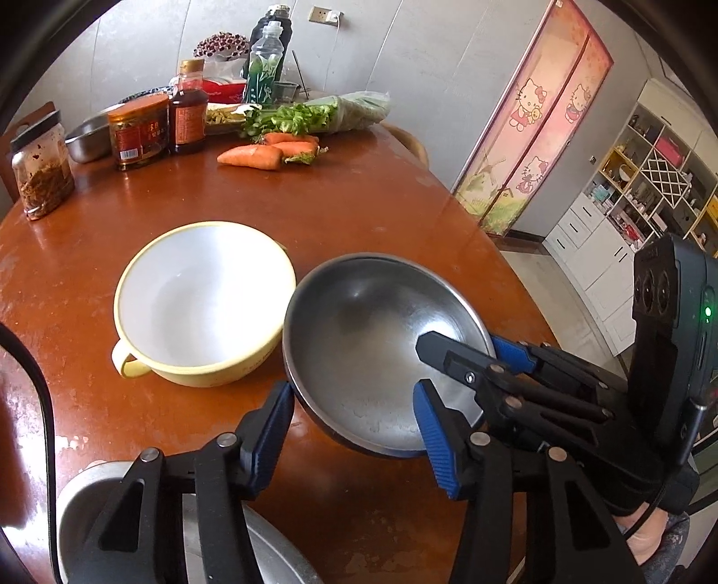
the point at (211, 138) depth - 34.6 cm
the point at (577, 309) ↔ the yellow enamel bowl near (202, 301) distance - 288.1 cm
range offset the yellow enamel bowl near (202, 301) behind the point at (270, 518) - 5.8 cm
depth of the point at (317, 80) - 79.7 cm
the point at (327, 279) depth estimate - 15.4 cm
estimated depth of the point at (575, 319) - 188.8 cm
